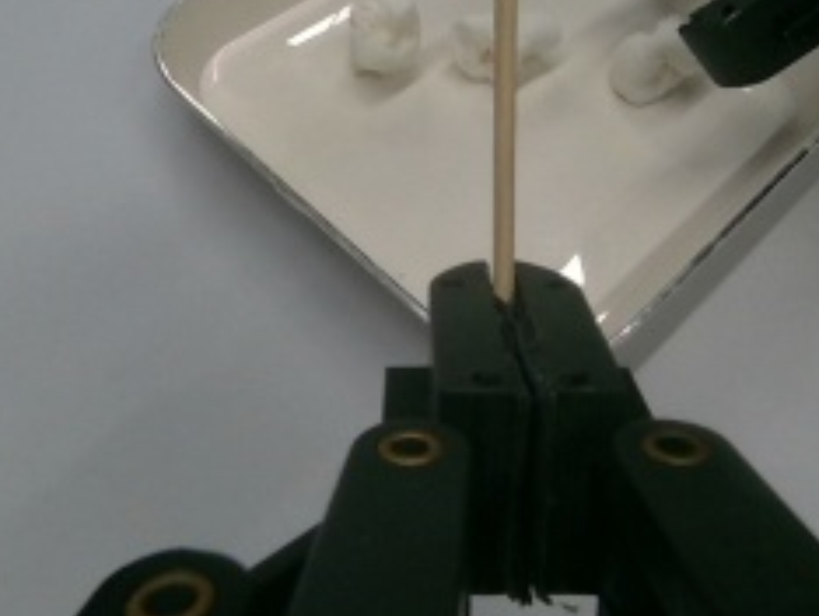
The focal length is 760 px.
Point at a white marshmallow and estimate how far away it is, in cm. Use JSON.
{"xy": [386, 15], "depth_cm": 20.2}
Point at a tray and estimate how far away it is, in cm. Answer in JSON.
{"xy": [652, 183], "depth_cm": 20.2}
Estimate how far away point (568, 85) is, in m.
0.22
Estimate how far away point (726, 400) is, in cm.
17.2
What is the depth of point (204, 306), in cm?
17.8
